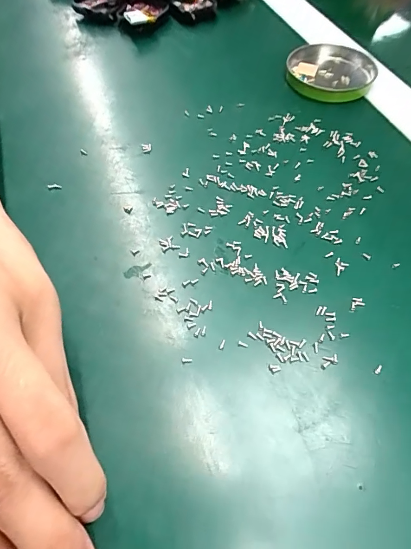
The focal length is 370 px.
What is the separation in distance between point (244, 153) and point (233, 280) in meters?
0.095

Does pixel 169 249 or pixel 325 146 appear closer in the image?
pixel 169 249

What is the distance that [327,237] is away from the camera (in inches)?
7.80

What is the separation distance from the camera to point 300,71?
0.285 metres

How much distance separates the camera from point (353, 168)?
0.225 metres

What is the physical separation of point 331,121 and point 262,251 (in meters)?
0.123

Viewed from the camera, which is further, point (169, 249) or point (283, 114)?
point (283, 114)

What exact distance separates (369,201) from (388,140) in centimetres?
5.6

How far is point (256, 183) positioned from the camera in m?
0.217

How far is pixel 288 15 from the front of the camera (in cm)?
36.1

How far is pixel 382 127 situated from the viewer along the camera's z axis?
0.813 feet

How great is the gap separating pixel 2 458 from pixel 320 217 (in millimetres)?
180

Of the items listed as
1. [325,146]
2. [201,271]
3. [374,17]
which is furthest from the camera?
[374,17]

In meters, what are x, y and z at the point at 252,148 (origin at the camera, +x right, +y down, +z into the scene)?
(0.031, -0.082, 0.237)

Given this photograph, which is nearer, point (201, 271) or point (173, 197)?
point (201, 271)

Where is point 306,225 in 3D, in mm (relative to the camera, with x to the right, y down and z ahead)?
(57, -27, 204)

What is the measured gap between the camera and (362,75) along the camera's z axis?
11.24 inches

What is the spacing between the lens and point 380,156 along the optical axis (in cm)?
23.0

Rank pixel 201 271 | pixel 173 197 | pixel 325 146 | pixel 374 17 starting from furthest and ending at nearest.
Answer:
1. pixel 374 17
2. pixel 325 146
3. pixel 173 197
4. pixel 201 271

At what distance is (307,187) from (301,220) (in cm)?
2.7

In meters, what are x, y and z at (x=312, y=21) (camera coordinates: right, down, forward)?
(0.105, -0.248, 0.359)

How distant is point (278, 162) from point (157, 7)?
212 millimetres

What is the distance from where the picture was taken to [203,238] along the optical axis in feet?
0.652
